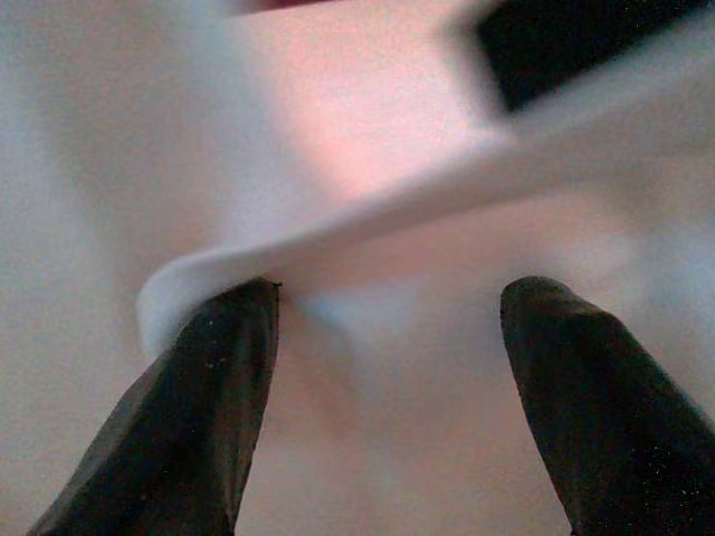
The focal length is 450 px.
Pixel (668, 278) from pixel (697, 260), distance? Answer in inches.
0.3
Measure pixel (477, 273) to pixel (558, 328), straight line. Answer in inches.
1.0
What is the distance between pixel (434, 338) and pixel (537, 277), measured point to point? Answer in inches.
1.0
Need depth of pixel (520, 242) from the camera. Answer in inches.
3.8
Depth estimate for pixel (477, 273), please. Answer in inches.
3.8
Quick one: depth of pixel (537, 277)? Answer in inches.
3.4
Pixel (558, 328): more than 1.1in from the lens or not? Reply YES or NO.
YES
